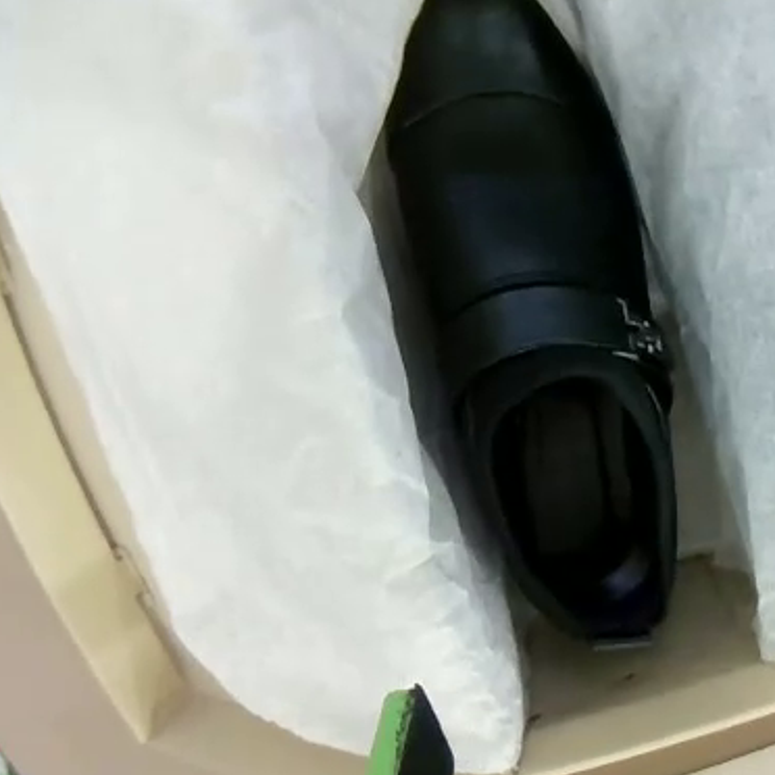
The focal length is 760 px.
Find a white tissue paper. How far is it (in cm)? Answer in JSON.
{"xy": [744, 59], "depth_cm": 20.1}
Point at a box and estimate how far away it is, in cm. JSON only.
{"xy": [634, 719], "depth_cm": 27.0}
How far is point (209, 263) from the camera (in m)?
0.21
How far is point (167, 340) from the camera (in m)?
0.23
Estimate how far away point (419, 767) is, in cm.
12.6
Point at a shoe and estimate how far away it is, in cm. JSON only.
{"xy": [513, 184], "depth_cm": 22.6}
